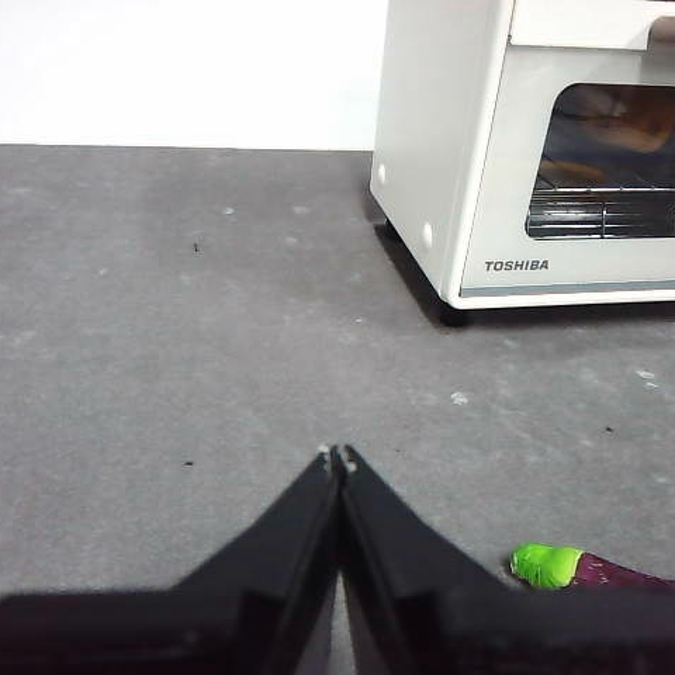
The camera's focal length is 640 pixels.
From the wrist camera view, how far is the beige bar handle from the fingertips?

30.4 centimeters.

